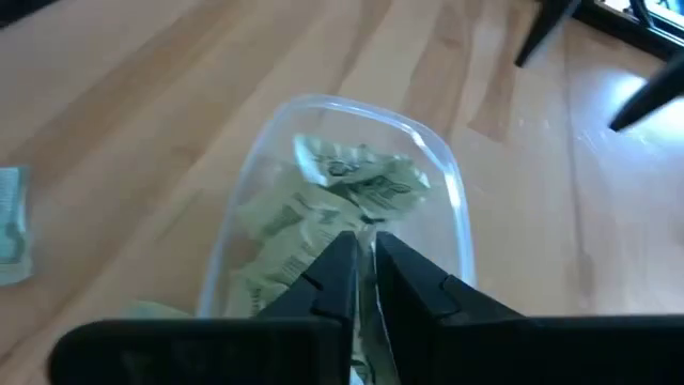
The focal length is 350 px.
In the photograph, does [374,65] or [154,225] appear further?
[374,65]

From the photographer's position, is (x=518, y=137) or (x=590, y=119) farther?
(x=590, y=119)

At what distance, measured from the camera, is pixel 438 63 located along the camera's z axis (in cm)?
29.7

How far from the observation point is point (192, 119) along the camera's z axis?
7.92 inches

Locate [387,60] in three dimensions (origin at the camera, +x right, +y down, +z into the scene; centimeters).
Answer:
(3.8, -10.6, 28.1)

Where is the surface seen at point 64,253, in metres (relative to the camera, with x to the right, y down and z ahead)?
(-0.117, 0.027, 0.147)

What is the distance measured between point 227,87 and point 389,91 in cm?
11.6

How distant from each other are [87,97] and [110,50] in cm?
4.1

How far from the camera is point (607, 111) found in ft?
1.07

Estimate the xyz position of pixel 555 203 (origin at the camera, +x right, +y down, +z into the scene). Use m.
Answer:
(0.150, 0.008, 0.241)

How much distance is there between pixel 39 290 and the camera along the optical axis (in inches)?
5.42

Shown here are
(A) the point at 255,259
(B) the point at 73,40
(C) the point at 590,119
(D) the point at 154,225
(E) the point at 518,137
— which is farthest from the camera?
(C) the point at 590,119

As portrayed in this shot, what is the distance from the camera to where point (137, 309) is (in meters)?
0.14

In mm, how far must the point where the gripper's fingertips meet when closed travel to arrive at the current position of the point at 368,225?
40

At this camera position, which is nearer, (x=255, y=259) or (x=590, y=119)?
(x=255, y=259)

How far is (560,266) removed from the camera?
0.695 ft

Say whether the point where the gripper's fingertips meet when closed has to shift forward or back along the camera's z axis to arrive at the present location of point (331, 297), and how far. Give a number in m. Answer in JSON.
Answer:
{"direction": "back", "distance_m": 0.044}

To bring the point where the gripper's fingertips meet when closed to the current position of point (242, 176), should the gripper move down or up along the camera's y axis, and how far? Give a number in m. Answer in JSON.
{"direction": "up", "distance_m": 0.026}

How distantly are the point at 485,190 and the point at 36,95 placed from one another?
0.27 meters

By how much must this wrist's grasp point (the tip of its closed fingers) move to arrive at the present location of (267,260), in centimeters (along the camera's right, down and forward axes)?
(-3.6, 0.6, 1.5)

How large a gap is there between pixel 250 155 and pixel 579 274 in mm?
211

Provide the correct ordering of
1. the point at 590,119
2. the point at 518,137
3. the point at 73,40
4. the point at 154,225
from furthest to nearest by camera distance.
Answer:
the point at 590,119, the point at 518,137, the point at 73,40, the point at 154,225

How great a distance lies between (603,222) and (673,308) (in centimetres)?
6.2

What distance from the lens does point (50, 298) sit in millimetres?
137

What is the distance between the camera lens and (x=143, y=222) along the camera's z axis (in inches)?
6.39

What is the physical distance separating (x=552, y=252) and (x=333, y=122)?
16.0cm

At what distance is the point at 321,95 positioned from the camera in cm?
23.9
